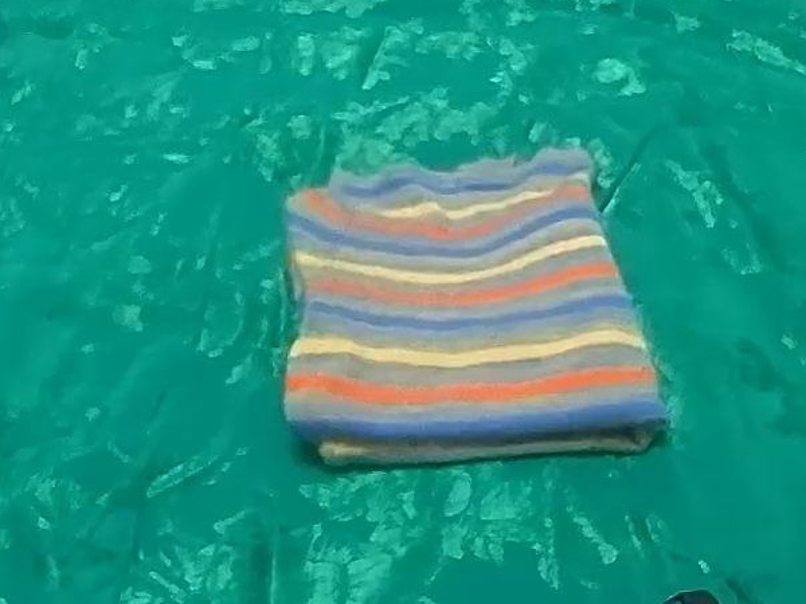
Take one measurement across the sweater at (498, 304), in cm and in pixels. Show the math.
Real span ≈ 18.2 cm
Edge pixels: (295, 321), (630, 294)
Span in the image = sqrt((630 - 295)^2 + (321 - 294)^2) = 336 px
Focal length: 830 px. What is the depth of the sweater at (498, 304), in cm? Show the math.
Distance = focal length * real span / span in the image = 830 * 18.2 / 336 = 45.0 cm
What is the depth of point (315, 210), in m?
0.521
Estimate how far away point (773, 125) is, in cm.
57.6
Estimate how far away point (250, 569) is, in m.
0.359
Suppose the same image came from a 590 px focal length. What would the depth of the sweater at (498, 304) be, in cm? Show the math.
Distance = focal length * real span / span in the image = 590 * 18.2 / 336 = 32.0 cm
